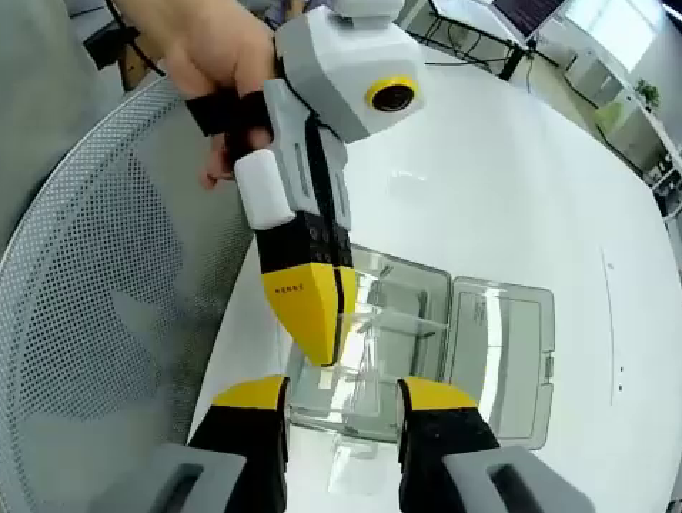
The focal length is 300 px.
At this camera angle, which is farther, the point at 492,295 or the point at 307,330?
the point at 492,295

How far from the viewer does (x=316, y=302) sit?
12.2 centimetres

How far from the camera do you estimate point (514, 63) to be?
705mm

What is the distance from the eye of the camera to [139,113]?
17.4cm

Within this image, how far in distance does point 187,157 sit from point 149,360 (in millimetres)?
187

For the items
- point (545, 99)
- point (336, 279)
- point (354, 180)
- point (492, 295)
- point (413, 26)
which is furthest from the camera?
point (545, 99)

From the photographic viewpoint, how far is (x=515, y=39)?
54.0cm

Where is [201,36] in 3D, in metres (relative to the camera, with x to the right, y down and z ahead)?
(-0.078, -0.123, 0.122)

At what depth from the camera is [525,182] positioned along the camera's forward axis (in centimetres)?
43.8

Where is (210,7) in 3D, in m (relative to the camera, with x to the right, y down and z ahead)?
(-0.073, -0.139, 0.114)

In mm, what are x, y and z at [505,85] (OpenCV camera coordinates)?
(437, -444, 611)

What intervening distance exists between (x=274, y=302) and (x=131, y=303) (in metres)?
0.167

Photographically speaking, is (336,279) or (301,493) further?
(301,493)

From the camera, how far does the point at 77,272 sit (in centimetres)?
15.8

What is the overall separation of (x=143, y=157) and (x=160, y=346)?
16.6cm

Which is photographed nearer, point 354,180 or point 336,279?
point 336,279

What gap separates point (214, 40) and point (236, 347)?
245mm

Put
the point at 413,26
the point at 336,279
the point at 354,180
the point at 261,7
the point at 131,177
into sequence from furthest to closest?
the point at 413,26, the point at 261,7, the point at 354,180, the point at 131,177, the point at 336,279

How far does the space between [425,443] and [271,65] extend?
0.170 meters

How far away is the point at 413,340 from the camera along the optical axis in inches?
11.43

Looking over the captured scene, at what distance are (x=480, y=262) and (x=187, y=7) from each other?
1.258ft

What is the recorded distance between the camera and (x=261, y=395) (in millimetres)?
89

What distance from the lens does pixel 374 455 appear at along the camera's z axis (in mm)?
202
